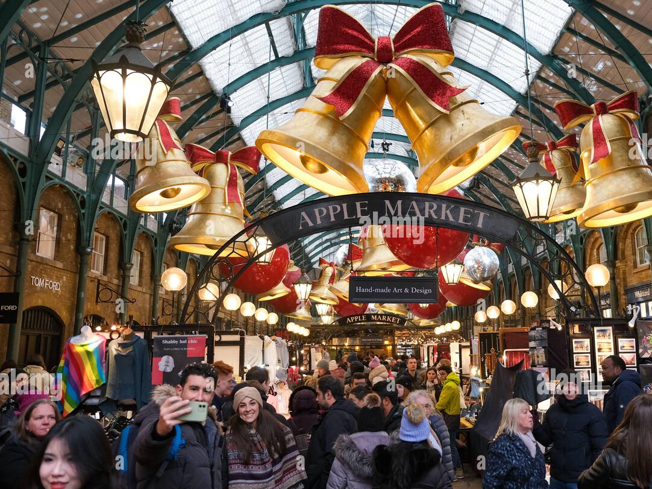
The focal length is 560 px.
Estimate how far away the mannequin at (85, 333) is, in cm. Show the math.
Edges: (70, 338), (102, 338)
True size ≈ 35.8 cm
Size in the image = 102 - 70 = 32 px
Depth = focal length · true size / size in the image = 560 · 35.8 / 32 = 626.5 cm
